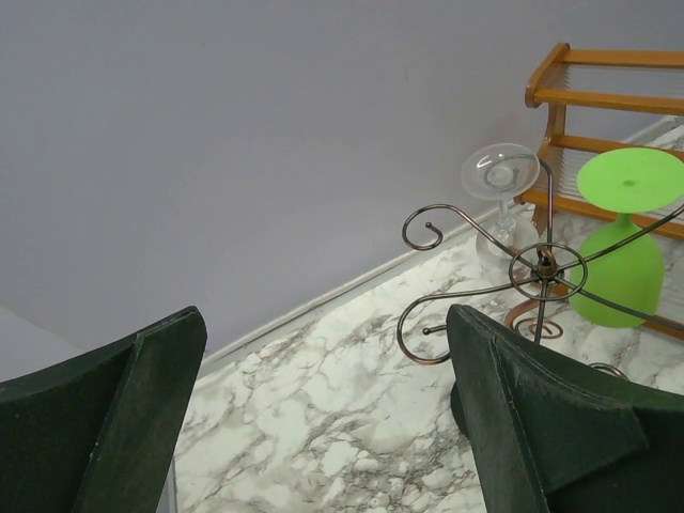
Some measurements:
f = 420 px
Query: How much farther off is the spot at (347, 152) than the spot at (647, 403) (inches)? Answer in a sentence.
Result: The spot at (347, 152) sits deeper in the scene than the spot at (647, 403), by 22.4 inches.
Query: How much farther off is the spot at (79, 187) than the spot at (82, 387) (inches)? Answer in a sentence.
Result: The spot at (79, 187) sits deeper in the scene than the spot at (82, 387), by 17.6 inches.
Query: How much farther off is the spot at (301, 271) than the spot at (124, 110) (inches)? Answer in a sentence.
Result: The spot at (301, 271) sits deeper in the scene than the spot at (124, 110), by 10.6 inches.
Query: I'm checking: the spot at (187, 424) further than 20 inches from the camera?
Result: yes
